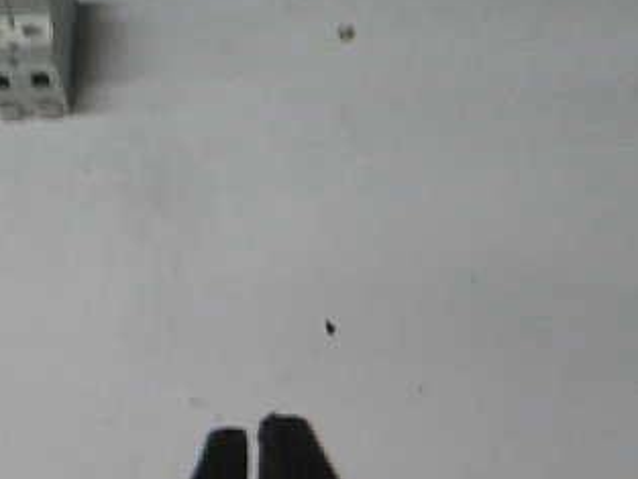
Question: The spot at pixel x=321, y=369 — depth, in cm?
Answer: 37.1 cm.

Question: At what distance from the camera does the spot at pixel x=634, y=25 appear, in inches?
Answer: 19.6 in.

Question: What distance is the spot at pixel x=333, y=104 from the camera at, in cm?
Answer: 46.1 cm.

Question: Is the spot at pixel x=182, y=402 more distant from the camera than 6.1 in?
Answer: Yes.

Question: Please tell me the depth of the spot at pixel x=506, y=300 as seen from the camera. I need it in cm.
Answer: 39.3 cm.

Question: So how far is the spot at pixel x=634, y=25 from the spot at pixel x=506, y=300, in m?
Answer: 0.184 m.

